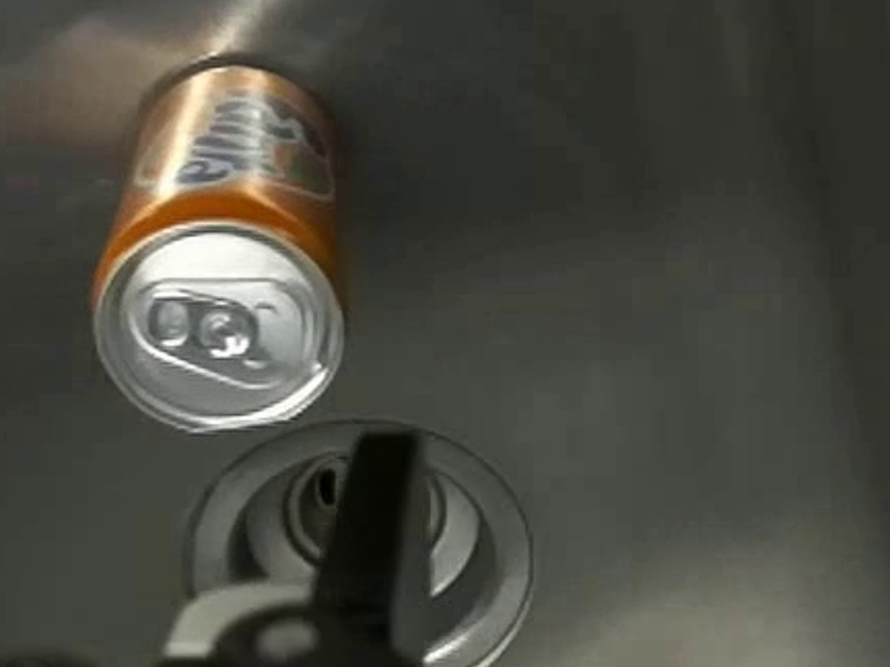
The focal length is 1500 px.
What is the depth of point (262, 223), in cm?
33.2
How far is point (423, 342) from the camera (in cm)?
46.1
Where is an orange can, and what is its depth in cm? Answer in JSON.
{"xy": [217, 299], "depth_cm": 33.2}
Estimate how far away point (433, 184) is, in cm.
43.7
